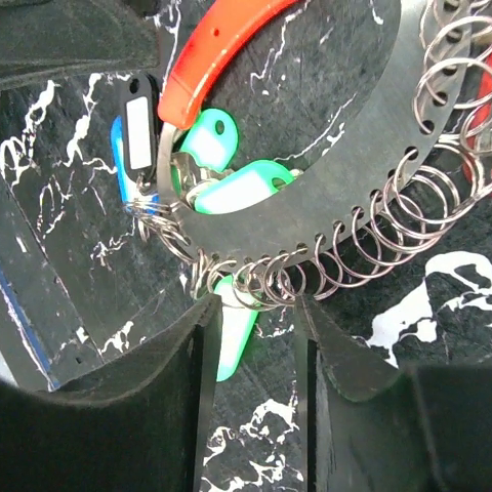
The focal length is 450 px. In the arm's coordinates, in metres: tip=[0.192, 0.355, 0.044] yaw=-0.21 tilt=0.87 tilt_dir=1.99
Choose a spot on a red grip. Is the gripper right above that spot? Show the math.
Red grip: at (189, 82)
Spot straight below the gripper: (289, 288)
Gap right in the picture ~ -0.039 m
Gap up in the picture ~ 0.077 m
Picture right, in the arm's axes = (cos(yaw), sin(yaw)) = (cos(-0.21), sin(-0.21)) = (0.978, -0.208)
Picture up, in the arm's axes = (-sin(yaw), cos(yaw)) = (0.208, 0.978)
Move = gap right * picture right + gap up * picture up = -0.039 * (0.978, -0.208) + 0.077 * (0.208, 0.978) = (-0.022, 0.083) m
Target = tip + move = (0.192, 0.355) + (-0.022, 0.083) = (0.170, 0.438) m
Length of the move = sqrt((-0.022)**2 + 0.083**2) = 0.086 m
Lined up (within 0.02 m)? 0.086 >= 0.02, so no
